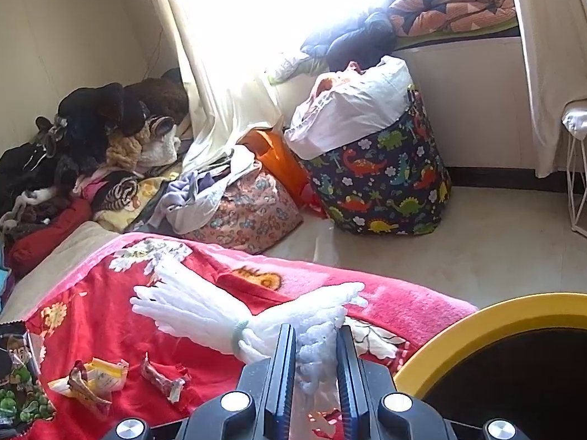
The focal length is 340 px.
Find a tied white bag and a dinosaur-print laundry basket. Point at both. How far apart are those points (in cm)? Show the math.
Tied white bag: at (186, 307), depth: about 17.4 cm
Dinosaur-print laundry basket: at (387, 181), depth: about 111.6 cm
Difference across the image: about 40.9 cm
Depth difference = 111.6 - 17.4 = 94.2 cm
Straight-line distance = sqrt(difference across the image^2 + depth difference^2) = sqrt(40.9^2 + 94.2^2) = 102.7 cm
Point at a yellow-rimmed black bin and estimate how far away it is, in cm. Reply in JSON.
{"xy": [557, 374], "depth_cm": 22.1}
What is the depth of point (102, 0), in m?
1.75
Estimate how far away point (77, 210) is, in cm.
139.3
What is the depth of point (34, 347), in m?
0.47
